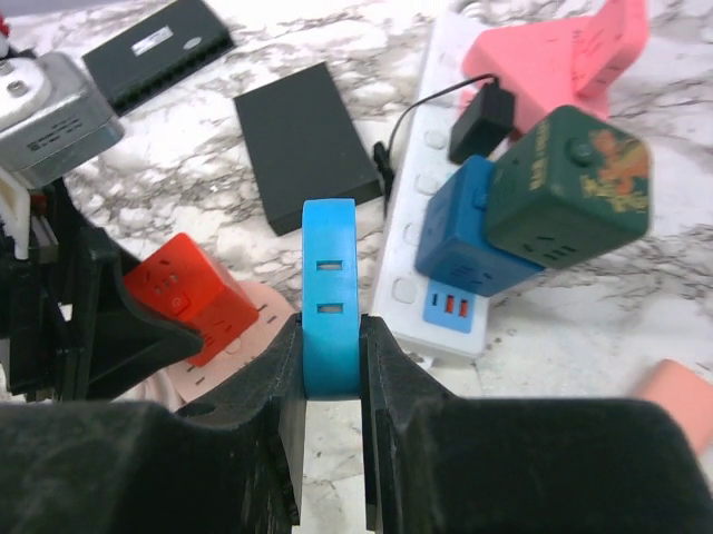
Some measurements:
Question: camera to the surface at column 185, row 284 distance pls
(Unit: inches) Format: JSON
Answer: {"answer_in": 10.7}

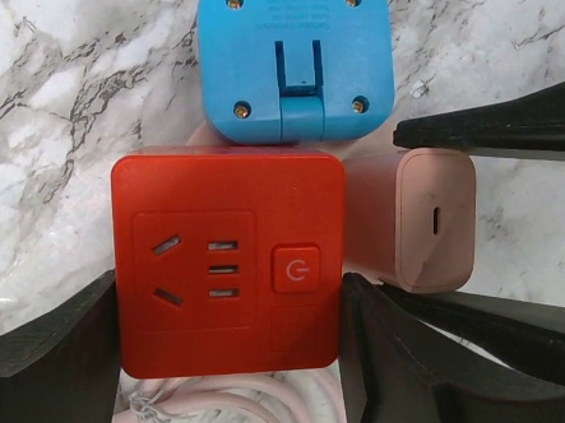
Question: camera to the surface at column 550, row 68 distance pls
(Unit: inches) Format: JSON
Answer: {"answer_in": 9.1}

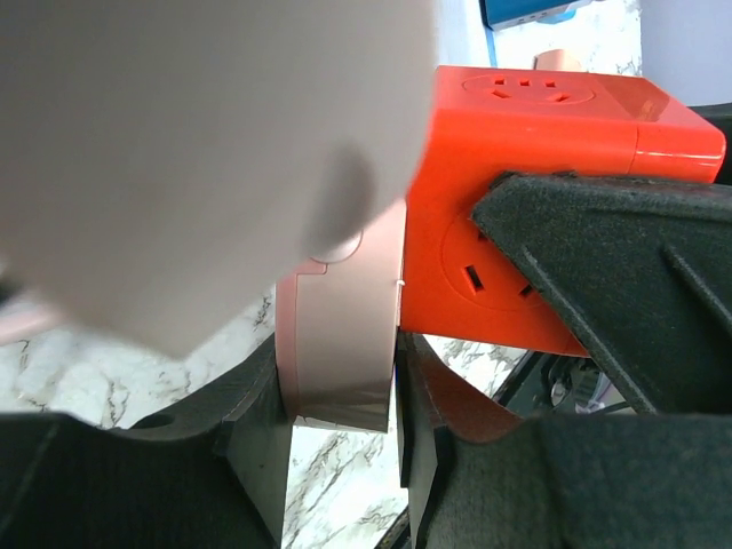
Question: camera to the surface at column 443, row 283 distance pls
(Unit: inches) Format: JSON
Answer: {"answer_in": 4.3}

